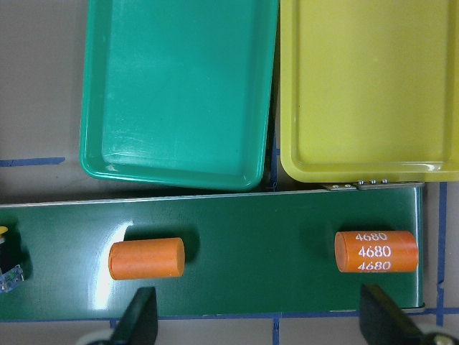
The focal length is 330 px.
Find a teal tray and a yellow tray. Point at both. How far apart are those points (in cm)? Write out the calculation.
Teal tray: at (179, 70), depth: about 46.6 cm
Yellow tray: at (370, 66), depth: about 45.5 cm
Gap in the image plane: about 26.2 cm
Depth gap = 46.6 - 45.5 = 1.1 cm
Straight-line distance = sqrt(gap in the image plane^2 + depth gap^2) = sqrt(26.2^2 + 1.1^2) = 26.2 cm
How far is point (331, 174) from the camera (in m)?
0.443
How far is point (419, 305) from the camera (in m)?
0.408
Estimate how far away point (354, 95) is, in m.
0.459
